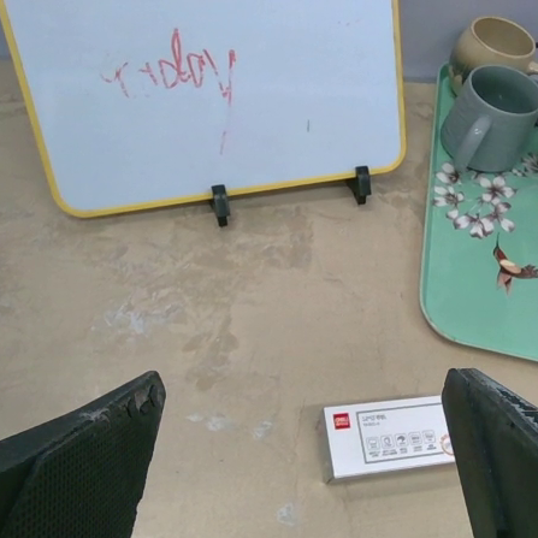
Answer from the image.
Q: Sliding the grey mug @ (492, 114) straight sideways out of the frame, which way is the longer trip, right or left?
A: left
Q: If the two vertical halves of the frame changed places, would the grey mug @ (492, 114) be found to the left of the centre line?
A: yes
